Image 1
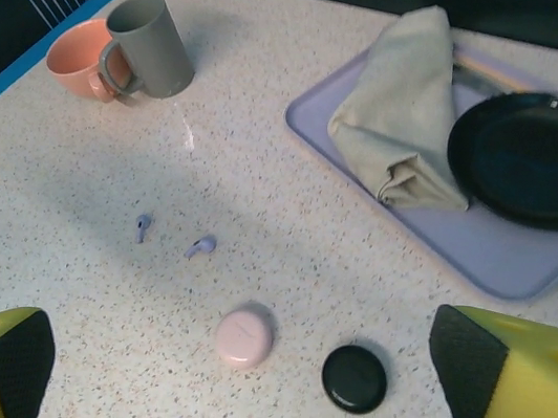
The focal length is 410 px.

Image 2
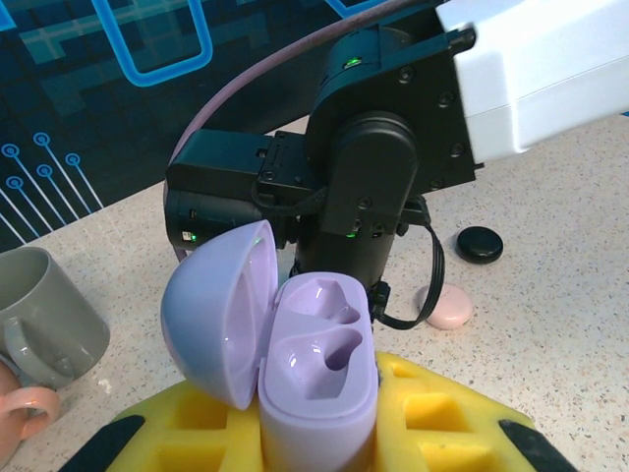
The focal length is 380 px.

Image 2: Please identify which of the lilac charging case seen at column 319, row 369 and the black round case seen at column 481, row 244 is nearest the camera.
The lilac charging case.
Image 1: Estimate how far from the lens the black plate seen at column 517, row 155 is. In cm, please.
About 38.0 centimeters.
